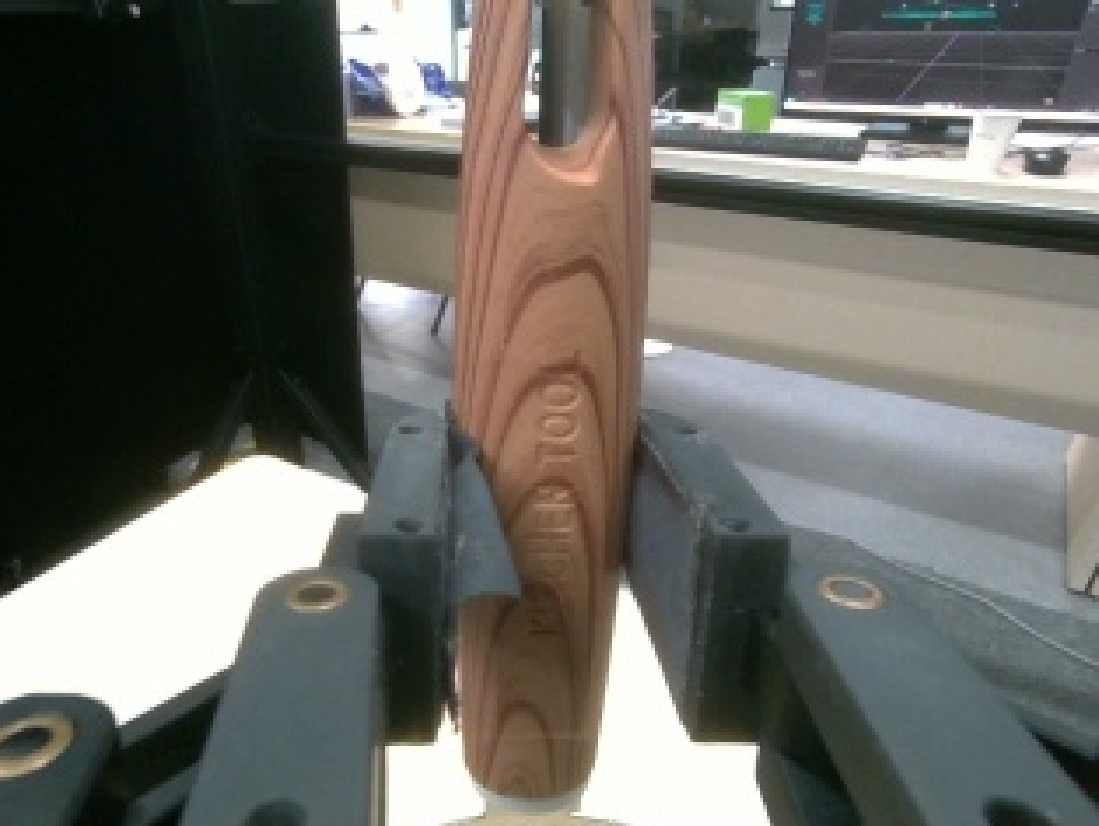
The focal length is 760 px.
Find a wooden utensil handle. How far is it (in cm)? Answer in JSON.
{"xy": [551, 246], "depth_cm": 8.8}
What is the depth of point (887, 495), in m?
1.69
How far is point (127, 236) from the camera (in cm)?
131.1
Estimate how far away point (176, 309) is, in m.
1.43
